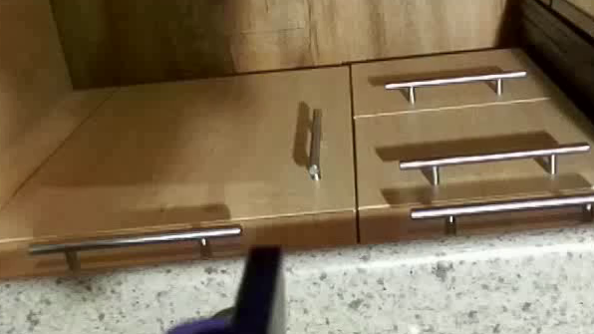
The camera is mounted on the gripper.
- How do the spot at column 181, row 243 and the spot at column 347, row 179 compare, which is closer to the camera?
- the spot at column 181, row 243
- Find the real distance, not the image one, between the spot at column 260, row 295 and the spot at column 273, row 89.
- 111.5 cm
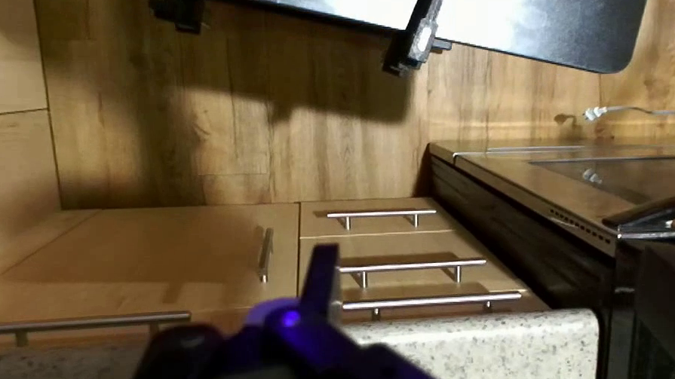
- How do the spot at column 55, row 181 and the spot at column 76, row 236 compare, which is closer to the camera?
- the spot at column 76, row 236
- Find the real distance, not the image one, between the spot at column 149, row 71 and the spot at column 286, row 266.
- 73.0 cm
